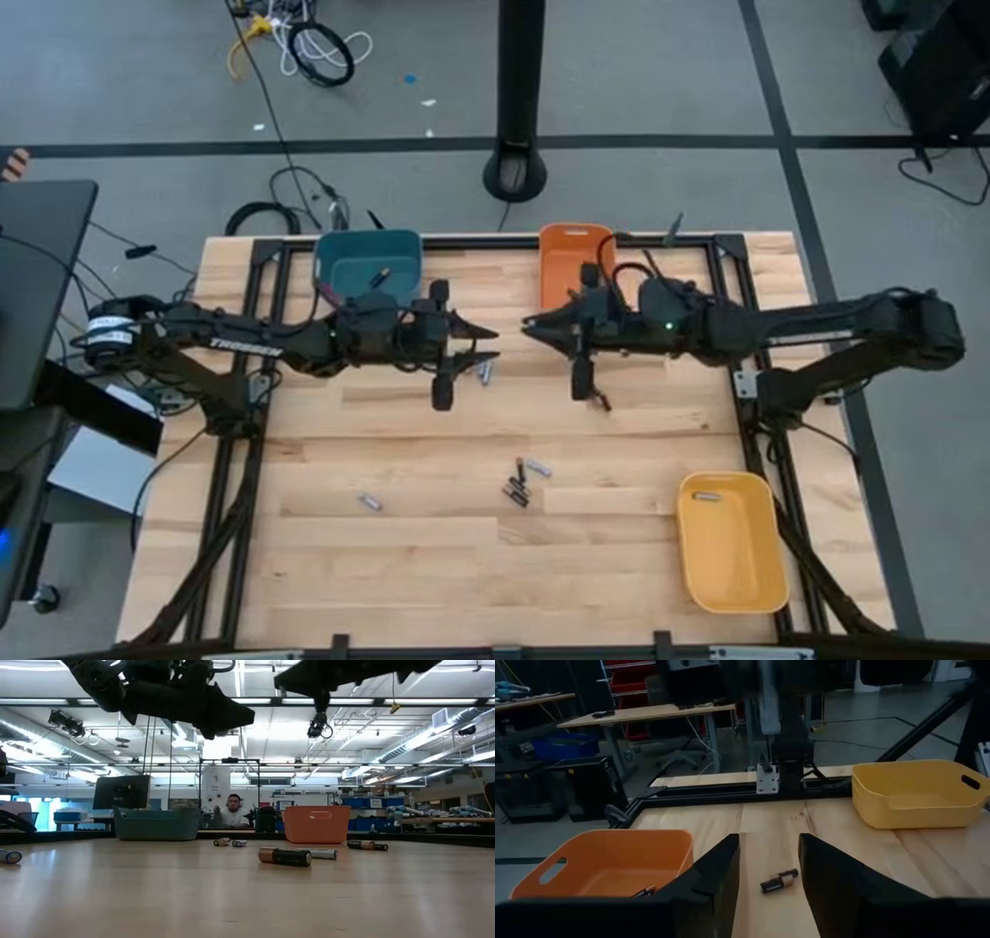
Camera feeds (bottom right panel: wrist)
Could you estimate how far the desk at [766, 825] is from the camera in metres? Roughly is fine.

Somewhere near 0.5 m.

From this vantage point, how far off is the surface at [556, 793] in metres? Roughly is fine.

The camera is 2.3 m from the surface at [556, 793].

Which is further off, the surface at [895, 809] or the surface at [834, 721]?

The surface at [834, 721] is further away.

